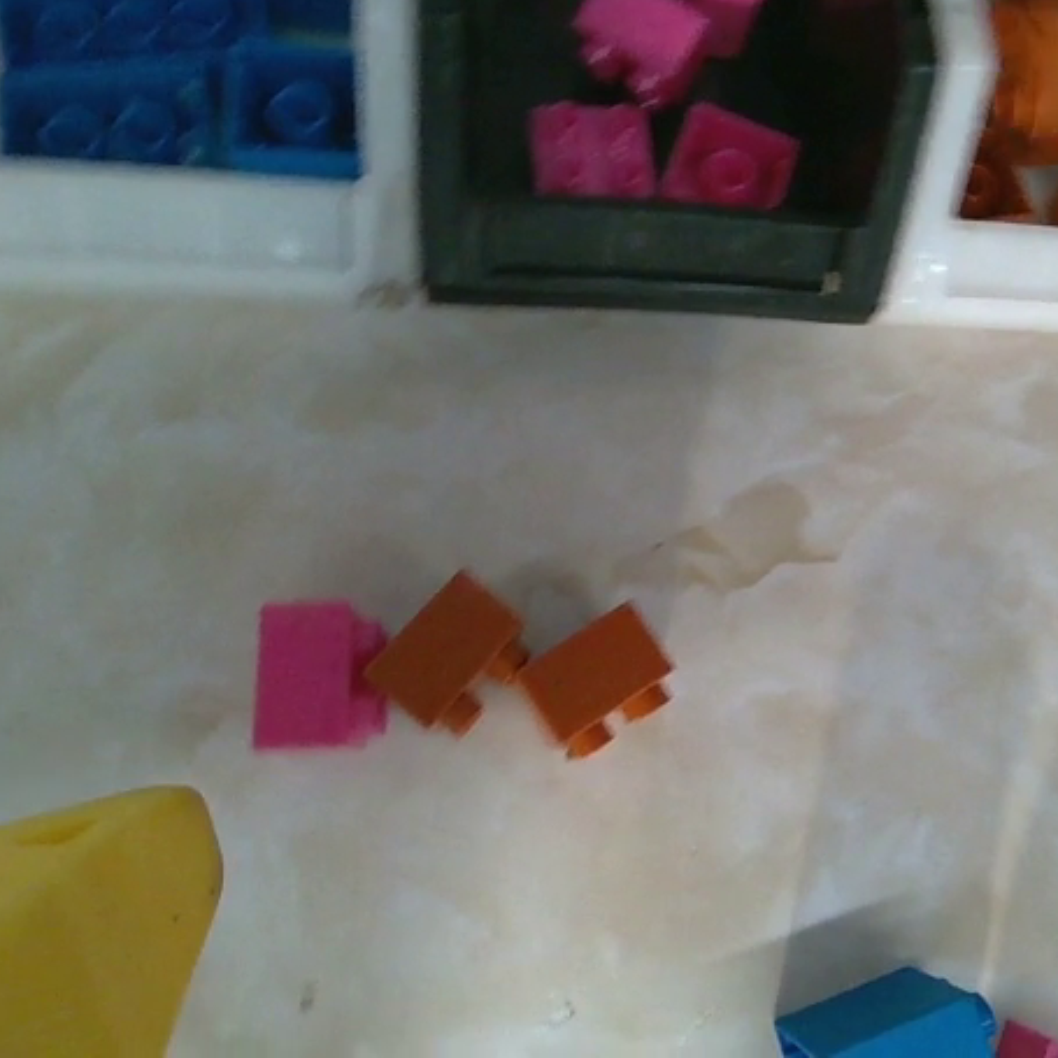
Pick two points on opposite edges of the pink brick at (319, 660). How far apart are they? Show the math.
Physical size ≈ 3.1 cm
Opposite edges: (319, 601), (319, 747)
Size in pixels = 747 − 601 = 146 px
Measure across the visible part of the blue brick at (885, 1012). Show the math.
Physical size ≈ 4.7 cm
Opposite edges: (794, 1012), (991, 1012)
Size in pixels = 991 − 794 = 197 px
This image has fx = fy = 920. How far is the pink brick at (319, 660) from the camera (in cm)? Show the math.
Distance = focal length × physical size / size in pixels = 920 × 3.1 / 146 = 19.5 cm
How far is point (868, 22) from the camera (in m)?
0.234
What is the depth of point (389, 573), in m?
0.234
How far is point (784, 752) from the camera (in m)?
0.239
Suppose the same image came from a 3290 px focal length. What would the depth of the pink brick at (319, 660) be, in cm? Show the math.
Distance = focal length × physical size / size in pixels = 3290 × 3.1 / 146 = 69.9 cm
